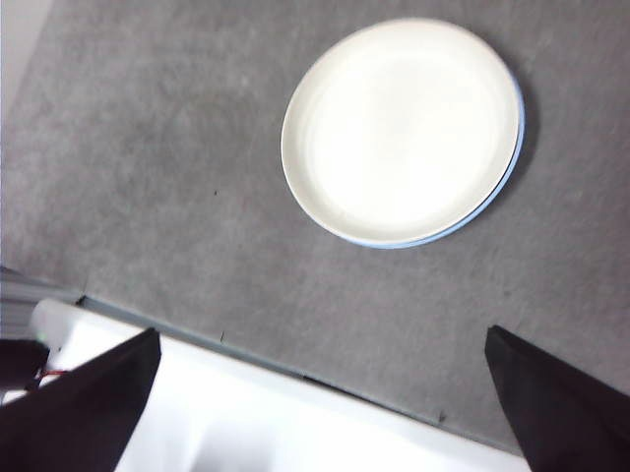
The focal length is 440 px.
Q: Report the point-to-point distance between the point at 505,149 and the white plate at 399,129.
A: I'd say 97 millimeters.
Q: What is the depth value of the point at 524,400?
A: About 102 millimeters.
Q: If you stretched a string from the point at 272,347 straight to the point at 524,400, how long would it be?
A: My estimate is 335 millimeters.
Q: depth from camera for the white plate at 399,129
A: Estimated at 405 millimeters.
Q: Let me check the distance from the point at 448,215 to the point at 306,39.
A: They're about 261 millimeters apart.
Q: Guess how far the point at 505,149 is from the lens.
A: I'd say 349 millimeters.
Q: Find the distance between the point at 610,205 and the point at 613,295.
A: Roughly 65 millimeters.
